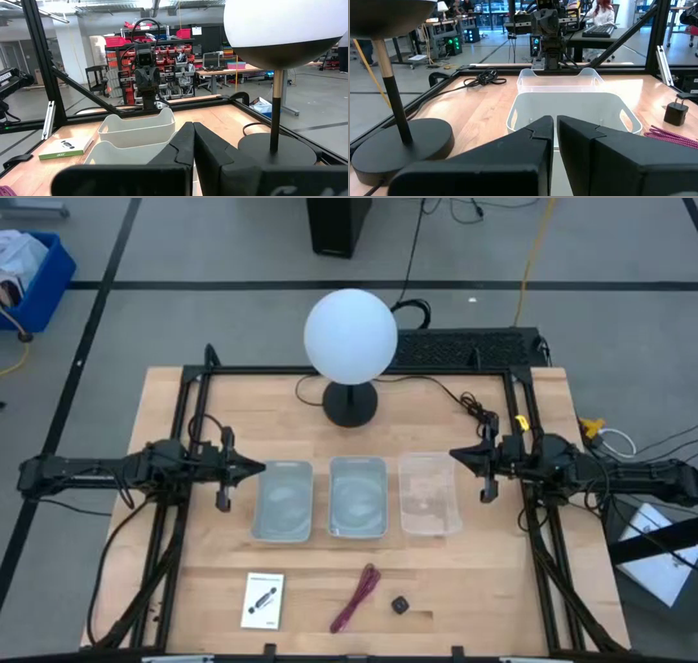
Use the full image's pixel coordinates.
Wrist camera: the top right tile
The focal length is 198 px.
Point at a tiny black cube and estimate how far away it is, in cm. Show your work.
Location: (675, 112)
Edges: (672, 124), (679, 103)
Apparent span = √((679 − 672)² + (124 − 103)²) = 22 px
True span ≈ 4.7 cm
Depth = focal length × true span / apparent span = 198 × 4.7 / 22 = 42.3 cm
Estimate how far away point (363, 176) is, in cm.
28.9
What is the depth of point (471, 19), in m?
4.49
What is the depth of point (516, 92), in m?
0.61
